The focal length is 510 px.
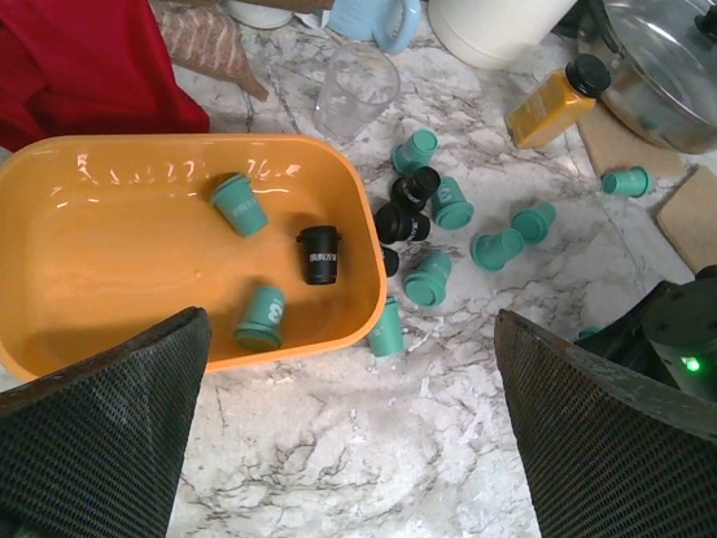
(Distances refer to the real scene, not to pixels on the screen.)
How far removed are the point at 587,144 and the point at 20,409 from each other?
630mm

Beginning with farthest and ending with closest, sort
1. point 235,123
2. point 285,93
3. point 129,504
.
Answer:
point 285,93, point 235,123, point 129,504

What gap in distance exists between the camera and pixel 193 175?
38.4 centimetres

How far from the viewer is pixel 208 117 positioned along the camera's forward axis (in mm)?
416

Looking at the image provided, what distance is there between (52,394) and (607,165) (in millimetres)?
626

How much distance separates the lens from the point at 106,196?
0.370 m

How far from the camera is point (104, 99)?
377 mm

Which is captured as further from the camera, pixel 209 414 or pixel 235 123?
pixel 235 123

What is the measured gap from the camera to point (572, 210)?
0.552 metres

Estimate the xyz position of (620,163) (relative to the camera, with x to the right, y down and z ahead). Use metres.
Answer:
(0.311, -0.125, 0.597)

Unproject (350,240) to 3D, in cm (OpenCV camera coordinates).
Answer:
(-0.6, -2.3, 39.8)

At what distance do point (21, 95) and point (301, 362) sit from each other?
260 mm

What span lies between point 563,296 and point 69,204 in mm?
443

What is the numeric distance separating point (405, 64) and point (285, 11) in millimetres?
137

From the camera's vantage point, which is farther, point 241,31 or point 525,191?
point 525,191

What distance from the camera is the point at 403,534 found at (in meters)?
0.374

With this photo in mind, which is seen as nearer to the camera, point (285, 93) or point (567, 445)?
point (567, 445)

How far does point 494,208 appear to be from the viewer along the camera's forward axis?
0.513 meters

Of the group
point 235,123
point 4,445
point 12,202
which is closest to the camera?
point 4,445

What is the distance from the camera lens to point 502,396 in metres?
0.443

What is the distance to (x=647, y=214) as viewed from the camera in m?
0.594

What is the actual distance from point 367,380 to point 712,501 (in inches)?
13.77

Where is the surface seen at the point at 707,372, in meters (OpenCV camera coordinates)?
(0.184, 0.055, 0.267)
